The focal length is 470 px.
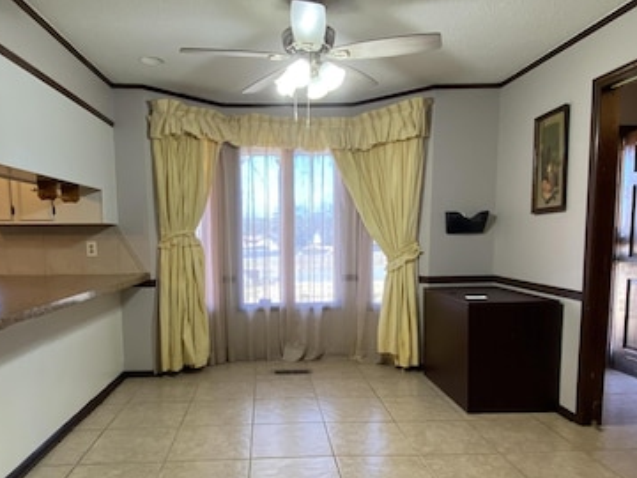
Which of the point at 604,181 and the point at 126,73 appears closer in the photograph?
the point at 604,181

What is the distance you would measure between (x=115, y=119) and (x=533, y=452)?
12.4 feet

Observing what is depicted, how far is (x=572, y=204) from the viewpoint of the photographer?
3184 millimetres

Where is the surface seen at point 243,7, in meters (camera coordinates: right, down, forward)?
(-0.42, -1.22, 2.62)

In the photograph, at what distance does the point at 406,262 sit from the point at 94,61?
2.86m

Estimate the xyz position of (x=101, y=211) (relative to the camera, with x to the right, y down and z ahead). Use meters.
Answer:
(-1.68, -0.20, 3.53)

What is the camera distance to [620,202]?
14.1 feet

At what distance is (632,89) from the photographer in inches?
172

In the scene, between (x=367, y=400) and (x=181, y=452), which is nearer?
(x=181, y=452)

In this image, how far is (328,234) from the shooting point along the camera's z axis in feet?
14.4

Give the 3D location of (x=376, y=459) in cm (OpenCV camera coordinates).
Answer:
(30, 121, 249)

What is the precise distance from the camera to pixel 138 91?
152 inches

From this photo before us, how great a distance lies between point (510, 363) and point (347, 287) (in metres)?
1.62

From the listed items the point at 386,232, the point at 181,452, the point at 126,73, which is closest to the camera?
the point at 181,452

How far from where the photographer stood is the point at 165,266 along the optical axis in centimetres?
383

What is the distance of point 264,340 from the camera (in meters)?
4.35

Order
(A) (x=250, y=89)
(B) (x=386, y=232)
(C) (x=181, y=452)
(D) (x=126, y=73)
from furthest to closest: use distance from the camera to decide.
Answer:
(B) (x=386, y=232) > (D) (x=126, y=73) > (A) (x=250, y=89) > (C) (x=181, y=452)

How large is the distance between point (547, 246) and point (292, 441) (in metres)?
2.22

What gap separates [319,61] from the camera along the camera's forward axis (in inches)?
105

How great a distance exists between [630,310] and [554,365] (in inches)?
55.1

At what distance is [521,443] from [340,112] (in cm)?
303

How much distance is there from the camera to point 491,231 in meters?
4.16

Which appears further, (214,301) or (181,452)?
(214,301)
